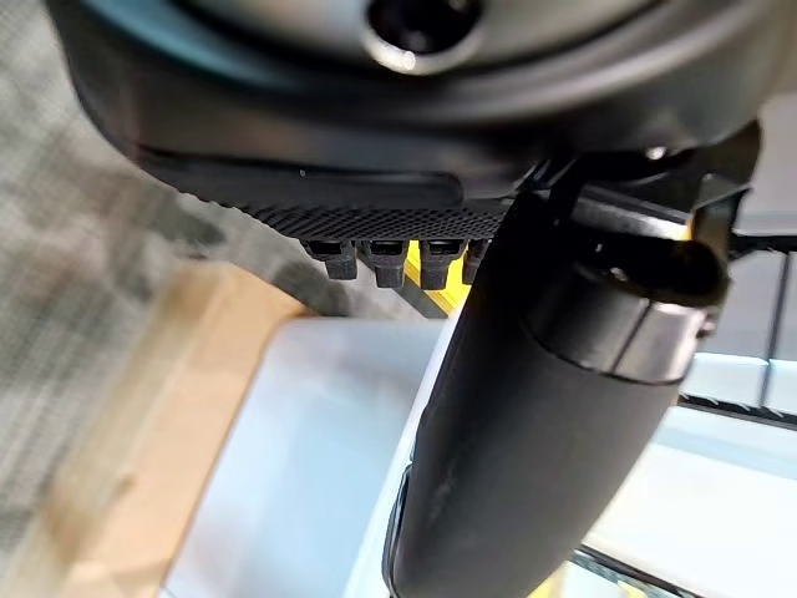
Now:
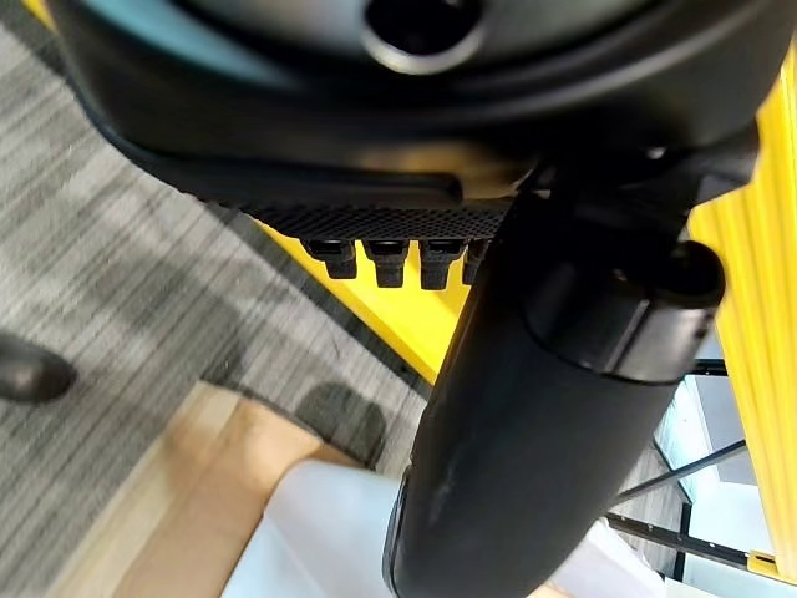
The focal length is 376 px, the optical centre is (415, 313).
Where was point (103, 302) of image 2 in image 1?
[71, 182]
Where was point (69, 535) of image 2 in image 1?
[87, 391]
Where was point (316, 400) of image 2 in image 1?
[288, 278]
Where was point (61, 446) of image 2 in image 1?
[63, 318]
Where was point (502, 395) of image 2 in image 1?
on the gripper
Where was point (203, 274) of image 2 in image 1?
hidden
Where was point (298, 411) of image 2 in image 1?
[273, 288]
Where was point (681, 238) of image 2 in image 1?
on the gripper
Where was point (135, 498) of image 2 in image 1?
[147, 354]
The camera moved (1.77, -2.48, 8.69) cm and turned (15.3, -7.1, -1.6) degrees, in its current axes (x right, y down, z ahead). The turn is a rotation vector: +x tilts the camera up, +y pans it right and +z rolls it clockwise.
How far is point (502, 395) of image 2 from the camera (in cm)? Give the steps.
Match in image 1: it moves with the camera, so can't triangulate
Estimated depth ≈ 6.5 cm
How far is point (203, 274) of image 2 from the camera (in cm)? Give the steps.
Match in image 1: hidden, so can't triangulate
Estimated depth ≈ 55.2 cm
